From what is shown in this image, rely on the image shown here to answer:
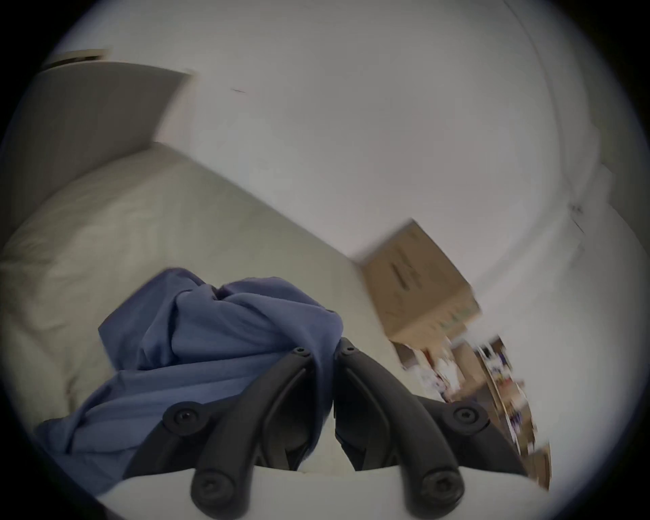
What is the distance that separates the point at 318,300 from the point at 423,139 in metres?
0.995

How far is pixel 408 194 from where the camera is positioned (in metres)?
1.052

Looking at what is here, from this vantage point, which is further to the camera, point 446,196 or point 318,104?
point 446,196

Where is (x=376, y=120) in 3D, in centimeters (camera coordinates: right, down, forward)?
(25.3, -68.9, 75.8)

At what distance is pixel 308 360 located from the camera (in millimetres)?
84

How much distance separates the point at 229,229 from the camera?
62.5 centimetres

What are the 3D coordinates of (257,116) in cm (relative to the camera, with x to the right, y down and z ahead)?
(-30.9, -65.4, 68.1)

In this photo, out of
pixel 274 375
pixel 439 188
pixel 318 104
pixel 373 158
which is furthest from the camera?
pixel 439 188

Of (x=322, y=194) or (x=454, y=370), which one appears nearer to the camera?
(x=322, y=194)

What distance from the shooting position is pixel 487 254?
4.940 ft

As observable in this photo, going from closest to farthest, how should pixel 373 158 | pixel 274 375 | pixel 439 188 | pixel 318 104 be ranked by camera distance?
pixel 274 375 → pixel 318 104 → pixel 373 158 → pixel 439 188

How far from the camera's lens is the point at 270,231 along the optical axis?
2.676ft

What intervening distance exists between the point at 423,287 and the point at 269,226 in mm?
811

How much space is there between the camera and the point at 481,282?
5.793 feet

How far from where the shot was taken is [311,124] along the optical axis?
2.449 ft

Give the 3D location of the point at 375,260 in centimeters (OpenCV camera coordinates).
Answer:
(34.1, -0.5, 126.7)

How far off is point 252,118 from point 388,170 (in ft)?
2.422

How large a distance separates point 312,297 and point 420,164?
0.935 meters

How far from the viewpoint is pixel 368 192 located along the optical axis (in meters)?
1.020

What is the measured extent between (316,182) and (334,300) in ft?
1.948

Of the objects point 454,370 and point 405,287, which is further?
point 454,370

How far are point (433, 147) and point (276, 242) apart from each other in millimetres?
1000

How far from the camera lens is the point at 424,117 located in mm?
746
